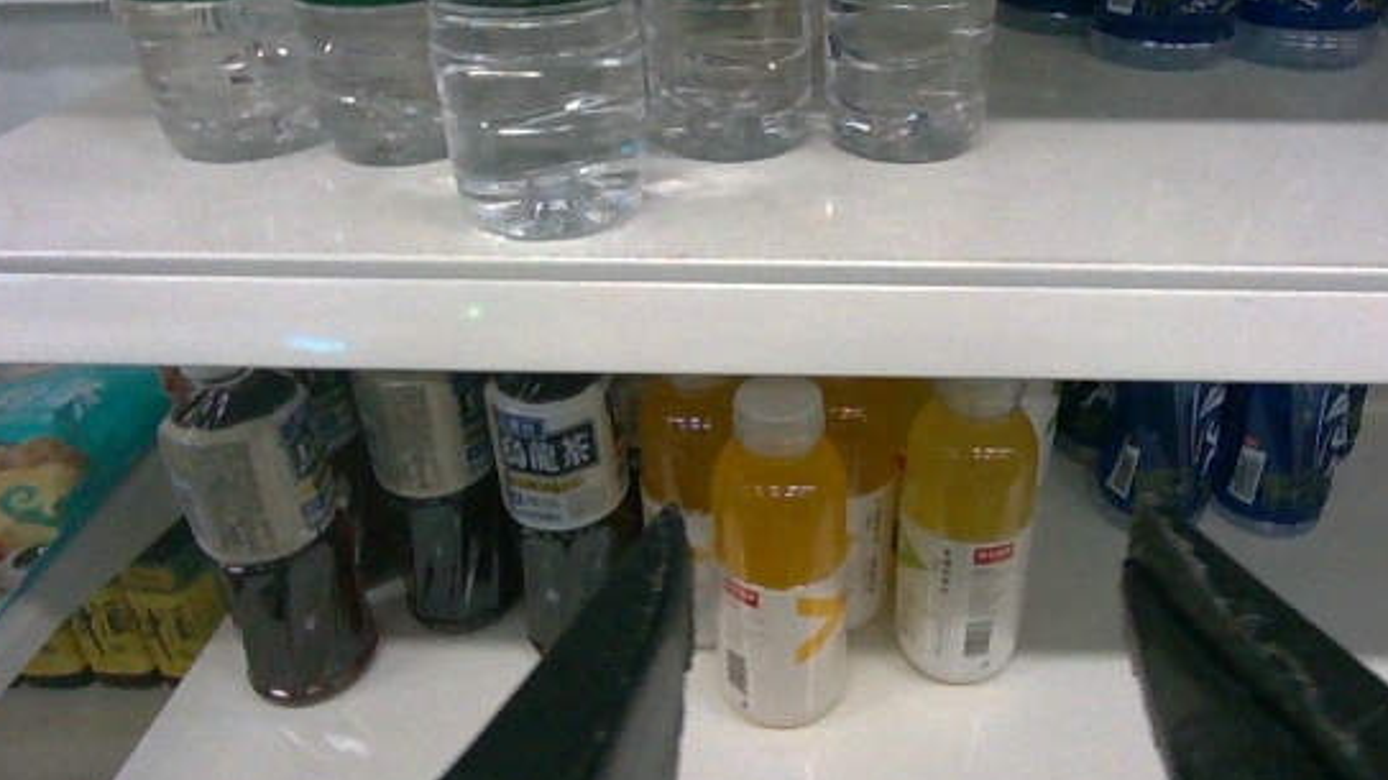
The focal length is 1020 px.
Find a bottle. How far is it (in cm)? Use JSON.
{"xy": [970, 461], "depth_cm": 47.6}
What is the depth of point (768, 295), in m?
0.310
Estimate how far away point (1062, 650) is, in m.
0.562
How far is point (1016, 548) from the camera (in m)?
0.496
